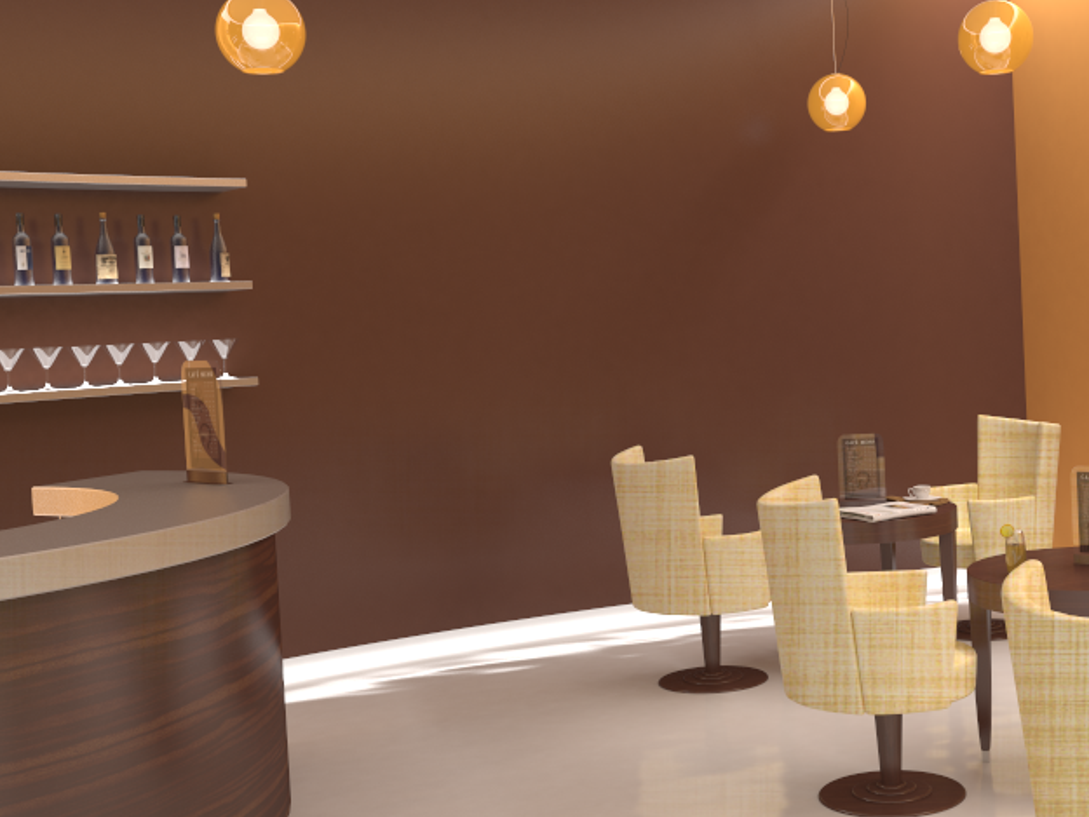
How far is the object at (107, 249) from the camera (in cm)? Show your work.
Edge pixels: (104, 213), (107, 284)
Actual size ≈ 29.6 cm
Size in the image = √((107 − 104)² + (284 − 213)²) = 71 px
Focal length ≈ 1550 px
Depth = focal length × actual size / size in the image = 1550 × 29.6 / 71 = 646.2 cm
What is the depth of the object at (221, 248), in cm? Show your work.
Edge pixels: (218, 213), (218, 282)
Actual size ≈ 30.3 cm
Size in the image = 282 − 213 = 69 px
Depth = focal length × actual size / size in the image = 1550 × 30.3 / 69 = 680.7 cm
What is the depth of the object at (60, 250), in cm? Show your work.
Edge pixels: (60, 214), (62, 286)
Actual size ≈ 29.4 cm
Size in the image = √((62 − 60)² + (286 − 214)²) = 72 px
Depth = focal length × actual size / size in the image = 1550 × 29.4 / 72 = 632.9 cm
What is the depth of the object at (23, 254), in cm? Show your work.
Edge pixels: (22, 213), (23, 286)
Actual size ≈ 29.3 cm
Size in the image = √((23 − 22)² + (286 − 213)²) = 73 px
Depth = focal length × actual size / size in the image = 1550 × 29.3 / 73 = 622.1 cm
